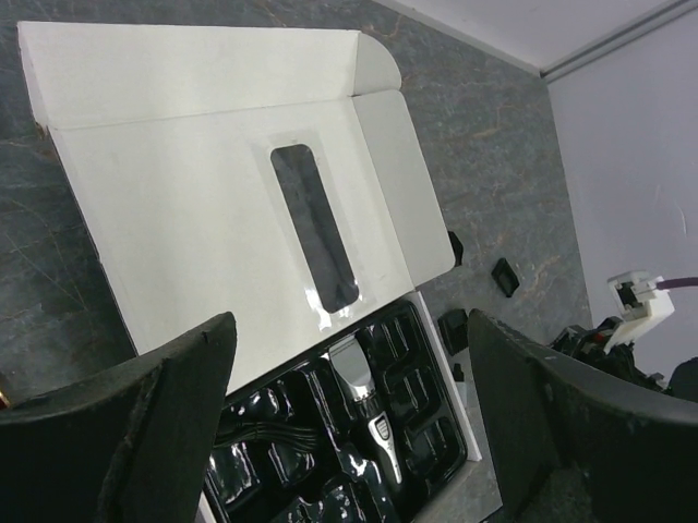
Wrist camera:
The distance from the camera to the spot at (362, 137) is 17 inches.
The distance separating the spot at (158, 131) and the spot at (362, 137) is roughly 8 inches.
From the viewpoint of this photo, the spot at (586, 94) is 34 inches away.
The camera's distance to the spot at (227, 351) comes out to 5 inches.
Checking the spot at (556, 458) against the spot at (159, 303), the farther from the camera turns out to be the spot at (159, 303).
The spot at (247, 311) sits 13 inches from the camera.
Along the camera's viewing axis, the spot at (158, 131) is 12 inches out.
